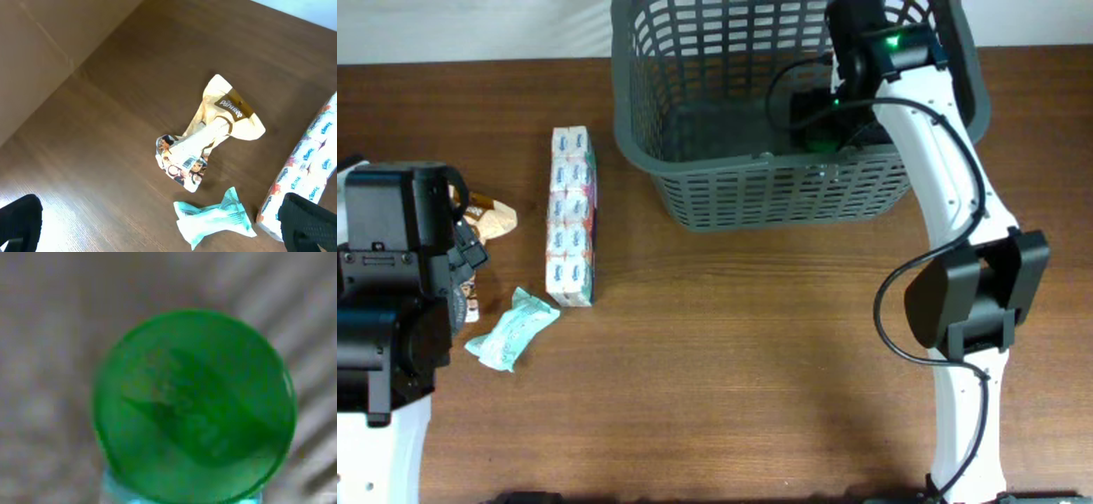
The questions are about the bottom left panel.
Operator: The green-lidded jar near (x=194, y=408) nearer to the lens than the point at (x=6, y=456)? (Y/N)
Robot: Y.
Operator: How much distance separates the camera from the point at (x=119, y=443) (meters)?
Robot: I'd say 0.128 meters.
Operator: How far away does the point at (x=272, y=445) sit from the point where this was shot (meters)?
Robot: 0.120 meters, roughly.
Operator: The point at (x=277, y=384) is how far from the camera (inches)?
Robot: The camera is 4.7 inches from the point at (x=277, y=384).
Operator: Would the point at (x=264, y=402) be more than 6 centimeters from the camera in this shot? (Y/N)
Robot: Y.
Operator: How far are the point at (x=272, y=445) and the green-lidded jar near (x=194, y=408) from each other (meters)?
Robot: approx 0.028 meters
